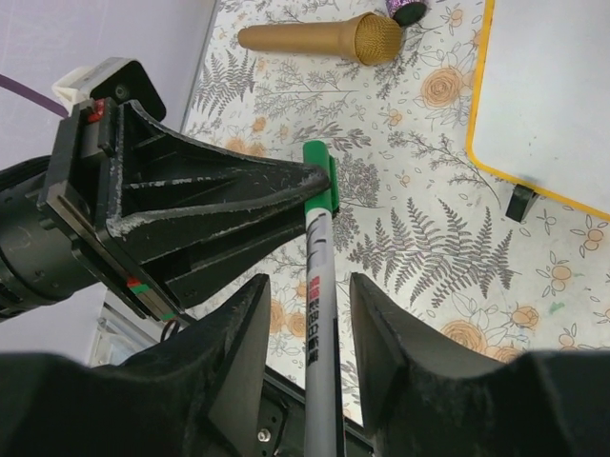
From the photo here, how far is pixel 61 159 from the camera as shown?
0.163m

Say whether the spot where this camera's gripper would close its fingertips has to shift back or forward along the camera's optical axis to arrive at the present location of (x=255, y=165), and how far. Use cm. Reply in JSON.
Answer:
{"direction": "forward", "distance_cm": 2.8}

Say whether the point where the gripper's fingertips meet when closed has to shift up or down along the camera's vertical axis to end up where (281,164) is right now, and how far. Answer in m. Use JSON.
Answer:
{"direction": "up", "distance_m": 0.047}

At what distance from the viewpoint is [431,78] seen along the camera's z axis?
39.8 cm

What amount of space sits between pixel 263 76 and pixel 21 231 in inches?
16.60

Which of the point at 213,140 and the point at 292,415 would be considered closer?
the point at 292,415

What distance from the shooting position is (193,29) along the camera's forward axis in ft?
2.218

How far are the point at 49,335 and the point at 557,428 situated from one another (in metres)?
0.758

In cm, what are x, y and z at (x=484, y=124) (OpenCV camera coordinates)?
(13.6, -7.9, 31.0)

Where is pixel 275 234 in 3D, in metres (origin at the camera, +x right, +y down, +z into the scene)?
(-0.012, 0.003, 0.172)

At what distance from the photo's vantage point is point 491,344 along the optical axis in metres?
0.337

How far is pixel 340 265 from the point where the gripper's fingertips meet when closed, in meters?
0.286

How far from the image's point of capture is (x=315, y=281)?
0.433ft

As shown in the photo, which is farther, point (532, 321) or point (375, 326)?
point (532, 321)

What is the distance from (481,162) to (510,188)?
0.036 m

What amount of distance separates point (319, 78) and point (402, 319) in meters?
0.428

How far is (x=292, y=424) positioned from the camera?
44.1cm

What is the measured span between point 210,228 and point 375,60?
321mm

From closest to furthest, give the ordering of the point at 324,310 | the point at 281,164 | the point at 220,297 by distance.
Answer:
the point at 324,310, the point at 281,164, the point at 220,297

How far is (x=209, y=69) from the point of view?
608mm

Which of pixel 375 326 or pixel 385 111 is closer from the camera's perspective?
pixel 375 326

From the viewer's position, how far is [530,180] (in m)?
0.310

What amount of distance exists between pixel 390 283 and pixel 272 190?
26.2 cm

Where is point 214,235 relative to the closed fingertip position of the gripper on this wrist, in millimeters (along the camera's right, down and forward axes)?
(-36, -17, 10)

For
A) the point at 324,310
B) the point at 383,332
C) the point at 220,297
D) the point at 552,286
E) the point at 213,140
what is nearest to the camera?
the point at 383,332

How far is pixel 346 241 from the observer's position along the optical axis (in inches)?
16.99

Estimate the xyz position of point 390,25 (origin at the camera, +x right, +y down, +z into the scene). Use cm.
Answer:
(8.2, -19.5, 39.3)
